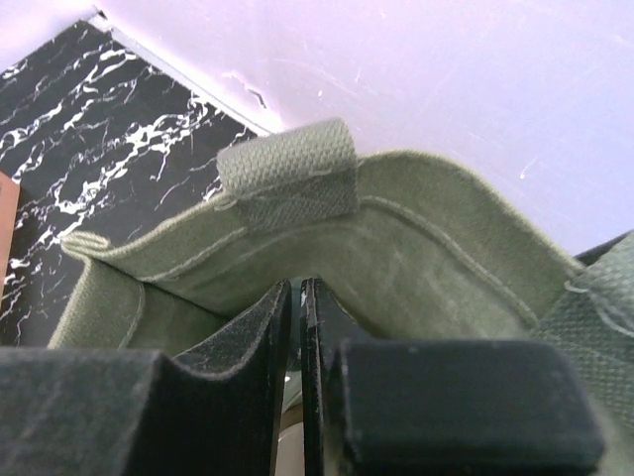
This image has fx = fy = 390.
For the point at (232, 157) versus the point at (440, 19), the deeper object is the point at (440, 19).
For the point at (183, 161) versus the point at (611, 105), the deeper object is the point at (183, 161).
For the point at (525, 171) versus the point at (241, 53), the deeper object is the point at (241, 53).
